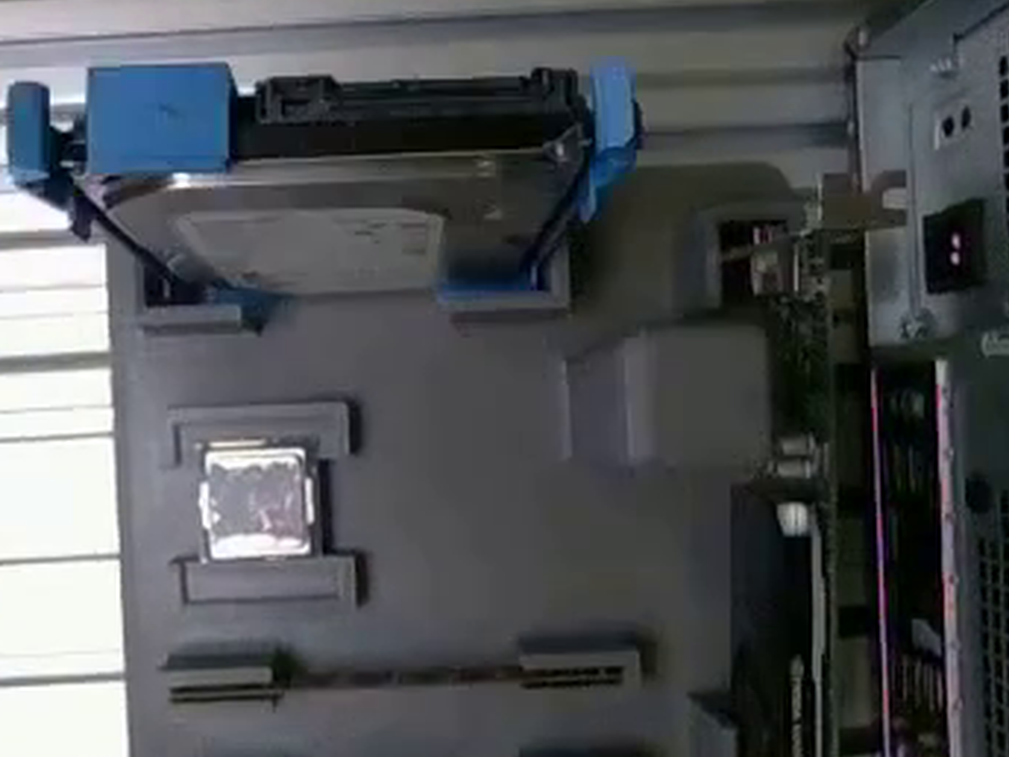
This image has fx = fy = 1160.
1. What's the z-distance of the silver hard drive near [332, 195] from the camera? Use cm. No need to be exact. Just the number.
23
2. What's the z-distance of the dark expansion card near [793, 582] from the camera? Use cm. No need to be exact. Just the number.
29
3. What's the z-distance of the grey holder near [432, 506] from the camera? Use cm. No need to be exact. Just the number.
36
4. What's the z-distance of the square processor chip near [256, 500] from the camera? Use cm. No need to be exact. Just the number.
35
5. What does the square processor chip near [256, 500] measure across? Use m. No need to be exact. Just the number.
0.04
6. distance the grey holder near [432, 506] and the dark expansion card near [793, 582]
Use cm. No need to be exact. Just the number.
11
